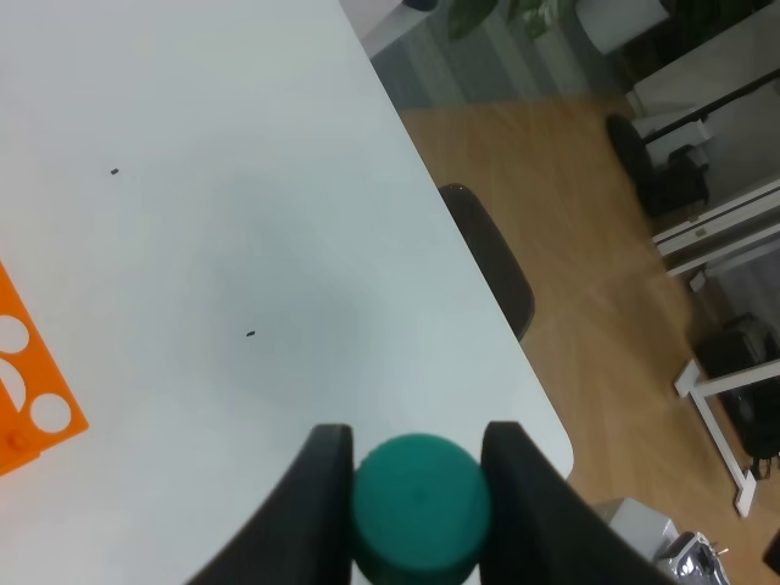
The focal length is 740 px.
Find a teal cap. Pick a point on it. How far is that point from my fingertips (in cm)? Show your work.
Where the fingertips would meet: pixel (417, 476), depth ≈ 12.4 cm
Teal cap: pixel (421, 502), depth ≈ 10.2 cm
Ahead = object depth - fingertip depth = 10.2 - 12.4 = -2.2 cm
Right of the fingertips ≈ 0.0 cm
Down from the fingertips ≈ -0.2 cm
Straight-line distance = √(ahead² + right² + down²) = √((-2.2)² + 0.0² + (-0.2)²) = 2.2 cm
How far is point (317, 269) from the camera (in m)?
0.50
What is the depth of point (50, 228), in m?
0.38
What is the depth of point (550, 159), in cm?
300.3
